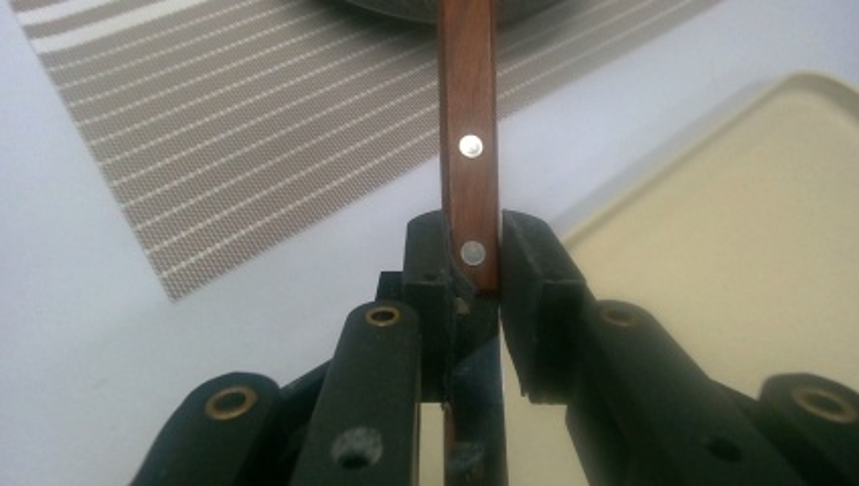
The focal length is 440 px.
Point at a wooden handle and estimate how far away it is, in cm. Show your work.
Pixel: (475, 237)
Edge pixels: (442, 147), (495, 146)
Size in the image = √((495 − 442)² + (147 − 146)²) = 53 px
Physical size ≈ 1.2 cm
Depth = focal length × physical size / size in the image = 440 × 1.2 / 53 = 10.0 cm
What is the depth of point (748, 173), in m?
0.230
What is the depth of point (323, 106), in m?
0.222
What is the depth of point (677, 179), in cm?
22.2
